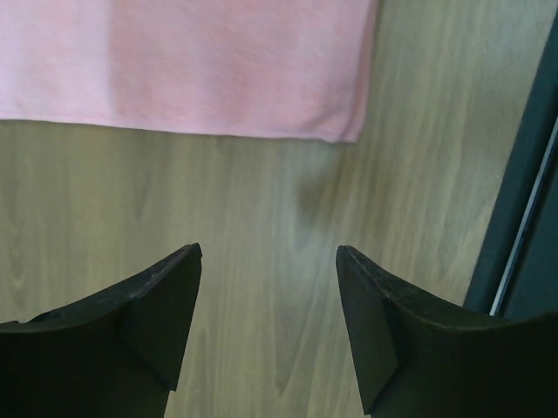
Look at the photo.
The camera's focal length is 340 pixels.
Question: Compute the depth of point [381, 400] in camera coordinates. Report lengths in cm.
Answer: 8.8 cm

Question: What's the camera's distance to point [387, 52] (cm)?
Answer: 19.1 cm

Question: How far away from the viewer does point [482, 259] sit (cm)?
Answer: 20.0 cm

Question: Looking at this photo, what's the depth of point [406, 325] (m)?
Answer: 0.069 m

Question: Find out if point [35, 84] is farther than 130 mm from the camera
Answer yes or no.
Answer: Yes

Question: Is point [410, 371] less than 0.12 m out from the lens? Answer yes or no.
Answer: Yes

